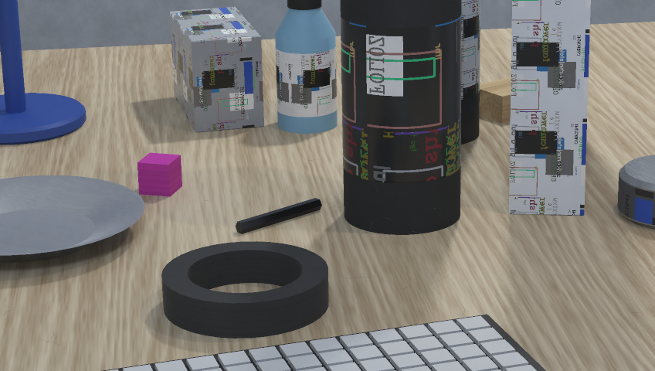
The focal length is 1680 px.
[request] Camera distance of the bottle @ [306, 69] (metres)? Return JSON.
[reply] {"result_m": 1.46}
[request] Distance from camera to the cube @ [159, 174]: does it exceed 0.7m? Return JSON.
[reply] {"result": true}
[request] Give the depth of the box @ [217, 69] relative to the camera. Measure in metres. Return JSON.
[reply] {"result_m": 1.47}
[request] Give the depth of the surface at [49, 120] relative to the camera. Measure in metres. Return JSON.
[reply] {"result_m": 1.48}
